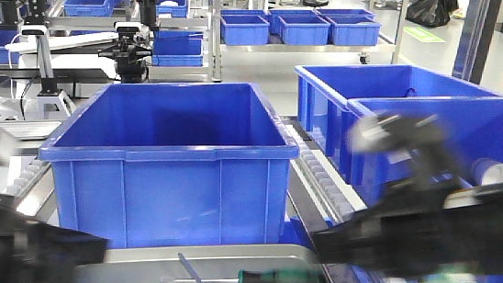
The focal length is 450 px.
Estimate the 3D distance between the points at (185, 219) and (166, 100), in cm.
45.4
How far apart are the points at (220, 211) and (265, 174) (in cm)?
8.6
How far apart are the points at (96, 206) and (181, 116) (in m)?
0.459
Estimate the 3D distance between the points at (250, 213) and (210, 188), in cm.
6.9
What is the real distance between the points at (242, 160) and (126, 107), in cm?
50.6
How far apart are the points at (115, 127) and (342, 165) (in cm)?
51.7
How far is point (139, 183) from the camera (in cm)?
63.4
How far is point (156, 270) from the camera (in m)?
0.628
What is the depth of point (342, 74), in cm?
129.2
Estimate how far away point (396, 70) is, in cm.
131.5
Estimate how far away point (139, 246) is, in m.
0.657
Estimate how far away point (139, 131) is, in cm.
107.0
